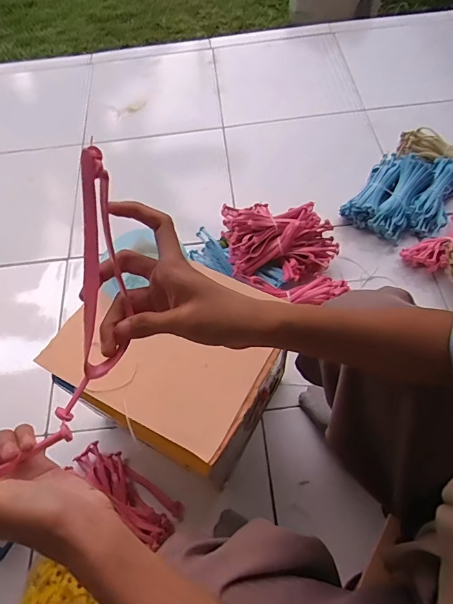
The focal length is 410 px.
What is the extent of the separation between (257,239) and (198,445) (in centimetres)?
45.3

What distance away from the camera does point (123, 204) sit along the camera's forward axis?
0.961 feet

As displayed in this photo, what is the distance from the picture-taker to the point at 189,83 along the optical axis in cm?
128.4

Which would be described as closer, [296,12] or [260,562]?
[260,562]

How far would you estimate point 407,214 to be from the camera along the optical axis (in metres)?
0.861

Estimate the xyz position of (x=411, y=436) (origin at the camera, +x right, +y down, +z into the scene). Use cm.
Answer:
(19.3, 14.1, 42.7)

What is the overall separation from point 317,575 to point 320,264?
56.5 centimetres

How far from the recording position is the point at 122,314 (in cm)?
31.2

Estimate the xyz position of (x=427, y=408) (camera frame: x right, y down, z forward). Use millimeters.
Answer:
(203, 108, 414)

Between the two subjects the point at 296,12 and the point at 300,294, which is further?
the point at 296,12

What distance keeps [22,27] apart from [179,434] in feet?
6.699

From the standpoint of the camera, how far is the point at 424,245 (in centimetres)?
82.5

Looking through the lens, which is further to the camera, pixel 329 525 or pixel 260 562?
pixel 329 525

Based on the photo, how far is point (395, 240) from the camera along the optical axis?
2.866 feet

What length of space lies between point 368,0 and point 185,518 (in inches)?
70.37

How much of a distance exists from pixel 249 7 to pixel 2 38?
1.083 metres

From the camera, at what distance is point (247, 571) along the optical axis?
0.319 meters

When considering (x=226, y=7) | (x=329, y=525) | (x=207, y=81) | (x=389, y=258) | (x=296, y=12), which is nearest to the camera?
(x=329, y=525)

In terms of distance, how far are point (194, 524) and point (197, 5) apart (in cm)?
207.4

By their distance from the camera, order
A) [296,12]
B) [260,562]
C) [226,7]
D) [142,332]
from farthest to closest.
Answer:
[226,7], [296,12], [260,562], [142,332]

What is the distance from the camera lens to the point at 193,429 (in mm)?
504

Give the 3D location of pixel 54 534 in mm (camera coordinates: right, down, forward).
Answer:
(-101, 136, 239)

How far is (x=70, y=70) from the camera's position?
1294mm
